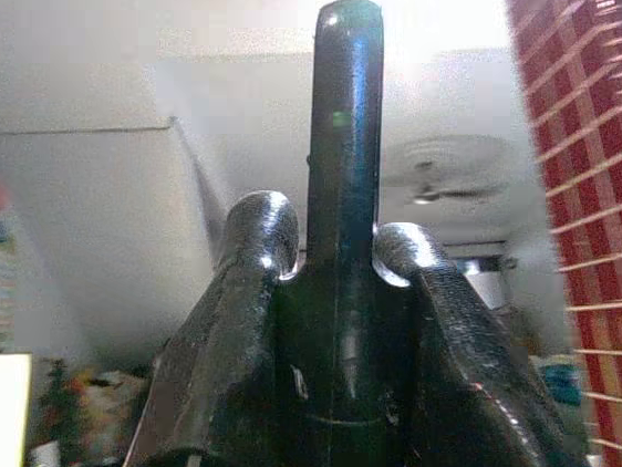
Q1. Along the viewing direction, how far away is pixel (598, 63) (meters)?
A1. About 0.459 m.

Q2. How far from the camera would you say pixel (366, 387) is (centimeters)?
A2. About 6.8 cm.

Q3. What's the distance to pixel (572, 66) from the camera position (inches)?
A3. Roughly 19.5 in from the viewpoint.

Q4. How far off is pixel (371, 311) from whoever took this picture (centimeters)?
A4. The camera is 6.9 cm from pixel (371, 311).

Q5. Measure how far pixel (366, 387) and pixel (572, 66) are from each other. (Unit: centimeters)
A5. It comes to 55.0 cm.

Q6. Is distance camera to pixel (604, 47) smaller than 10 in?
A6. no

